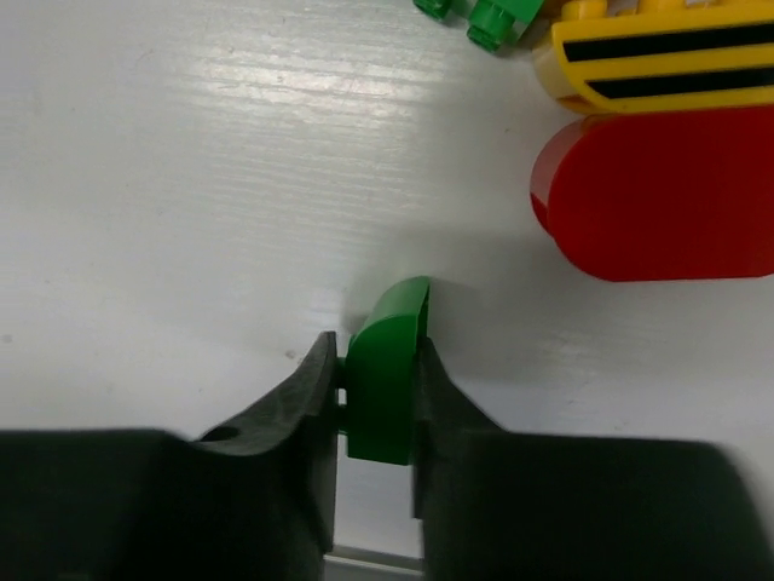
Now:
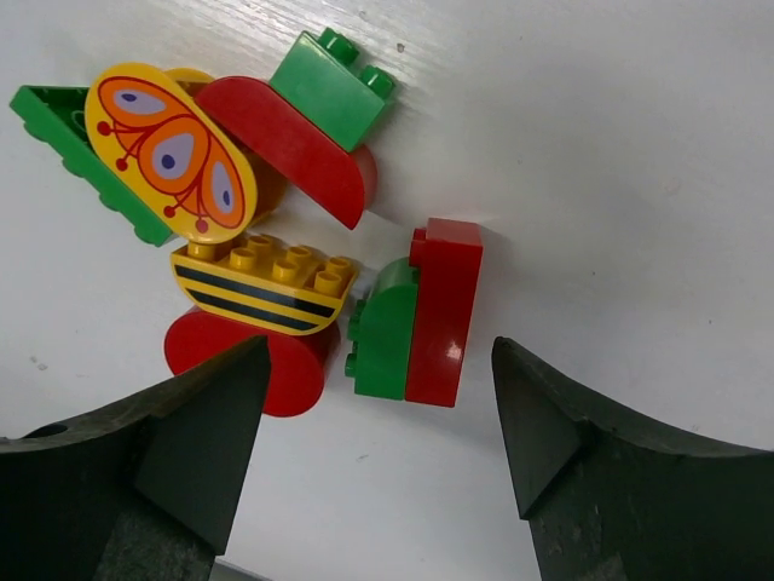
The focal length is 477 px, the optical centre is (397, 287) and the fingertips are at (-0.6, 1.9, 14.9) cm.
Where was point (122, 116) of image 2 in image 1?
out of view
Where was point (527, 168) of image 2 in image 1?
out of view
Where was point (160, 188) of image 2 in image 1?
out of view
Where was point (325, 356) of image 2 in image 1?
out of view
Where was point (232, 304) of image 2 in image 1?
[674, 81]
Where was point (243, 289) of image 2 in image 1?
[687, 43]
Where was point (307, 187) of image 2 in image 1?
out of view
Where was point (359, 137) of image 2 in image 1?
out of view
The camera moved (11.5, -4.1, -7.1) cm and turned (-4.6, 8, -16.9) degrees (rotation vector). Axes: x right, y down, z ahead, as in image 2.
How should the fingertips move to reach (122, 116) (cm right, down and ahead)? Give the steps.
Same point in image 1: out of view, so can't triangulate
Depth by eye ≈ 14.9 cm
Right of the camera = (x - centre x) × depth / focal length = (122 - 397) × 14.9 / 477 = -8.6 cm
Down from the camera = (y - centre y) × depth / focal length = (116 - 287) × 14.9 / 477 = -5.3 cm
Offset = (right, down, depth) - fingertips = (-8.6, -5.3, 14.9) - (-0.6, 1.9, 14.9) = (-8.0, -7.2, 0.0) cm
Would closing now pinch that exact spot? no
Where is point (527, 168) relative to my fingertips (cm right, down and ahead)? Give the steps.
Same point in image 1: out of view, so can't triangulate
Depth by eye ≈ 17.2 cm
Right of the camera = (x - centre x) × depth / focal length = (527 - 397) × 17.2 / 477 = 4.7 cm
Down from the camera = (y - centre y) × depth / focal length = (168 - 287) × 17.2 / 477 = -4.3 cm
Offset = (right, down, depth) - fingertips = (4.7, -4.3, 17.2) - (-0.6, 1.9, 14.9) = (5.3, -6.2, 2.3) cm
Would closing now pinch that exact spot? no
